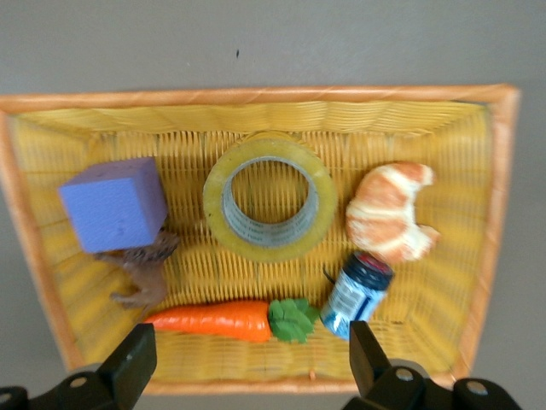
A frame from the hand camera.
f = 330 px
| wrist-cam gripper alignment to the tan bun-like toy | right 4 in / up 1 in |
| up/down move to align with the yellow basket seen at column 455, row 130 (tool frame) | up 4 in |
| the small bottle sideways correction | right 4 in |
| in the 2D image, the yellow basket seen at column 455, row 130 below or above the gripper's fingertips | above |
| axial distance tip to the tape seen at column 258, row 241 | 5 in |
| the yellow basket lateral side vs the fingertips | right |
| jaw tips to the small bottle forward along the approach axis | 6 in |
